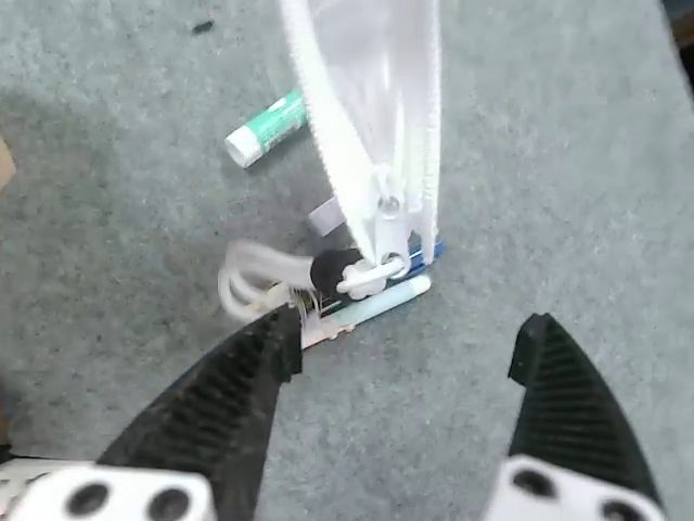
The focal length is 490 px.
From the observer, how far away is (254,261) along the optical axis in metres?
0.290

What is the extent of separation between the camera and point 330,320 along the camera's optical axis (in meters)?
0.304

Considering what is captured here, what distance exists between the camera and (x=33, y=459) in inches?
9.49

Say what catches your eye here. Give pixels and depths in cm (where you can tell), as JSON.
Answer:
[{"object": "zipper slider", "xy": [382, 223], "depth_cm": 13.8}, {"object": "glue stick", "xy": [266, 127], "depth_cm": 28.1}, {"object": "clear looped strap", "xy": [251, 277]}]

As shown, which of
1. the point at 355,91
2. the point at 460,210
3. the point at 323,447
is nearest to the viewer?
the point at 355,91

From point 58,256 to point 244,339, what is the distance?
0.184 meters

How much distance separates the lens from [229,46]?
0.965 ft

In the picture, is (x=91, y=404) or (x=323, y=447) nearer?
(x=91, y=404)

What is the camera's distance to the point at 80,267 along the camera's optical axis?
10.16 inches

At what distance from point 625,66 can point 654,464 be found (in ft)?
1.064

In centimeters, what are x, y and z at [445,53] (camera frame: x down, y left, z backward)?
(-14.2, -7.3, -34.8)

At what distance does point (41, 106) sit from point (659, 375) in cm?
47.2

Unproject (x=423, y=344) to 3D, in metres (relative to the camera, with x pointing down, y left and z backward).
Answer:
(0.059, -0.055, -0.326)

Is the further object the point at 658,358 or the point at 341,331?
the point at 658,358

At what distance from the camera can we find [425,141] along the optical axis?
0.417ft

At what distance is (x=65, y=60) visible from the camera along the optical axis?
263 mm

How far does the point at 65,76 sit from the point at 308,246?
16.0 cm

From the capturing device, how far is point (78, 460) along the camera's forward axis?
24.8 centimetres
